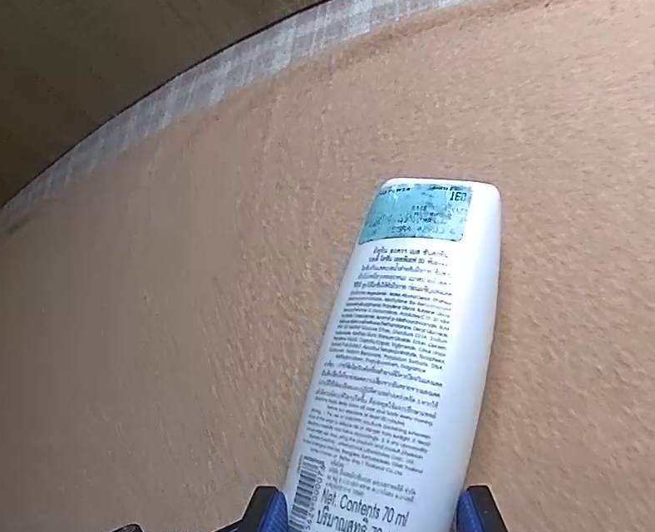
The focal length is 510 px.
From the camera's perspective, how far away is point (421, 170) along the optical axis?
17.7 cm

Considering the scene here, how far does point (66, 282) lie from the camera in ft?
1.05

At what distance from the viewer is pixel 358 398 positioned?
0.12 meters

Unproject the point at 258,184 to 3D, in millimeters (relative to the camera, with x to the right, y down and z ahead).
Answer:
(-31, -37, 227)

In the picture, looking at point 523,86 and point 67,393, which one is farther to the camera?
point 67,393

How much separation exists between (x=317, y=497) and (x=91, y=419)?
18.8cm

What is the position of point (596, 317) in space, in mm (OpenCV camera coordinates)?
(72, 12, 124)

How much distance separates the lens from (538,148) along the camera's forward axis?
0.502 feet

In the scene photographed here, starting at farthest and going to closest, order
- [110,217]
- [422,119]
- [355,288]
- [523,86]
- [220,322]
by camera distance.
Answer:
[110,217] > [220,322] > [422,119] > [523,86] > [355,288]

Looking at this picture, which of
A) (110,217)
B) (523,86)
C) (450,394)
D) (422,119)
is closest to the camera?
(450,394)

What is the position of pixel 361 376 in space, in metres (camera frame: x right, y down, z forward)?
(0.008, 0.026, 0.118)

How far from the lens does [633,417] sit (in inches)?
4.26

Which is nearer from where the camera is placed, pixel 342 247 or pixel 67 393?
pixel 342 247

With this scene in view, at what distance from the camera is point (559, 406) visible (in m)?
0.12

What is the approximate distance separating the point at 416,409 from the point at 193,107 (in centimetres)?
25.3

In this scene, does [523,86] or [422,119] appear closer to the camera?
[523,86]

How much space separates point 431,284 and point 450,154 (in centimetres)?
7.1

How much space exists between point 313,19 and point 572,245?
0.20 meters

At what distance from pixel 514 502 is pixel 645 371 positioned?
0.161ft

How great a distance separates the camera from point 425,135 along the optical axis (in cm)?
18.2

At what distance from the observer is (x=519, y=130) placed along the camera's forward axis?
0.16 meters

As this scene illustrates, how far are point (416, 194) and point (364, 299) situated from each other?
31mm

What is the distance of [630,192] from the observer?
0.13 m
